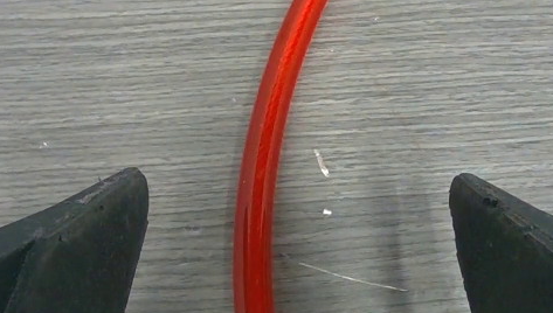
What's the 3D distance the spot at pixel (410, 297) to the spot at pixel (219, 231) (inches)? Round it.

Approximately 3 inches.

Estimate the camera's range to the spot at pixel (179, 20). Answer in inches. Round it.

The depth is 8 inches.

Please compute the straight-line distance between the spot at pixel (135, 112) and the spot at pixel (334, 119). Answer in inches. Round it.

Best guess: 3 inches.

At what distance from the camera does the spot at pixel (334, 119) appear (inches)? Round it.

Estimated at 7 inches.

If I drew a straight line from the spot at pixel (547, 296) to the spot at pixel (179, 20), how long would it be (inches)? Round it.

About 6 inches apart.

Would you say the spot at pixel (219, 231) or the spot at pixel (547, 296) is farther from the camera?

The spot at pixel (219, 231).

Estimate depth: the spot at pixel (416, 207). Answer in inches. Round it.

It's about 7 inches away.

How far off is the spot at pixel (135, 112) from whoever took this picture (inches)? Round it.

I'd say 8 inches.

